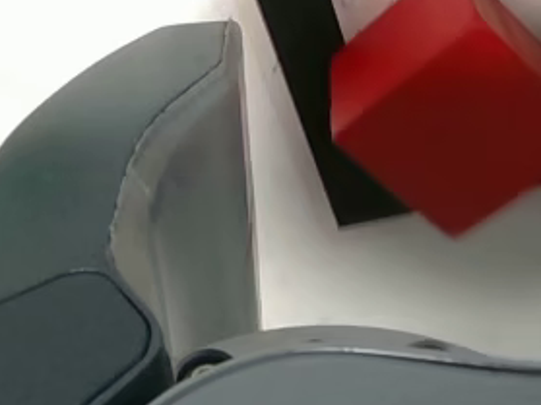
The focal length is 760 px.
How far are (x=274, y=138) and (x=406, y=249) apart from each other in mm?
54

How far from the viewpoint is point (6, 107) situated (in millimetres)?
211

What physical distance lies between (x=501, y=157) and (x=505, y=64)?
2.2 cm

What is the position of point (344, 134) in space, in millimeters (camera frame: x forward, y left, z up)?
(159, -15, 14)

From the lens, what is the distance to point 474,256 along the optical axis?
0.757 ft

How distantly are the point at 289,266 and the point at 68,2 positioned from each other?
0.103m

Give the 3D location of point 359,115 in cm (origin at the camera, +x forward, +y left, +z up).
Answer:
(15.6, -1.8, 1.8)

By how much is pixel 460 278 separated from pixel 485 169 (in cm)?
7.9

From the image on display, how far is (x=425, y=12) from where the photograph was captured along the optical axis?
16.4 cm

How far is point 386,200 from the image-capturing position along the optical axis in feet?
0.725

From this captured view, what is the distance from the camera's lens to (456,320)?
0.810 ft

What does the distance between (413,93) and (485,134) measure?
0.060ft

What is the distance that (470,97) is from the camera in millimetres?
153

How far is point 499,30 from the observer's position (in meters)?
0.151

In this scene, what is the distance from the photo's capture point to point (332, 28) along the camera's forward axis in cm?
18.9

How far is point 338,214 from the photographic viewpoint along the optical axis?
22.5cm

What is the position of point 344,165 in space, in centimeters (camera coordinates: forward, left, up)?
(21.5, -2.0, 1.1)
